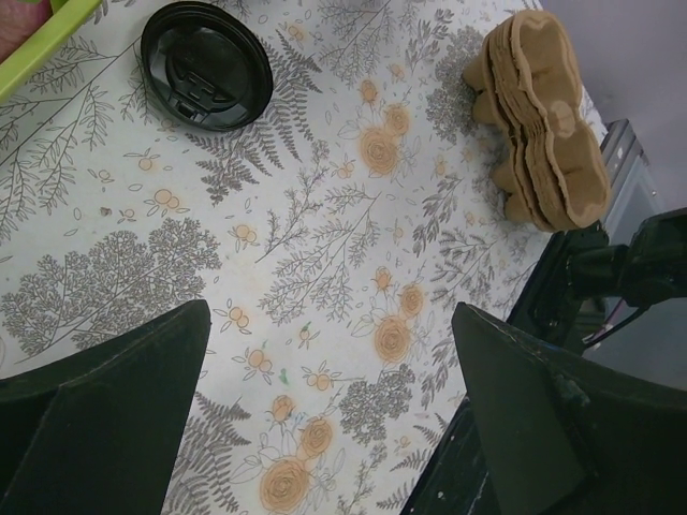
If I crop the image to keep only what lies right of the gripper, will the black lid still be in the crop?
no
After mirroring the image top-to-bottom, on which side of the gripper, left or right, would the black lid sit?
left
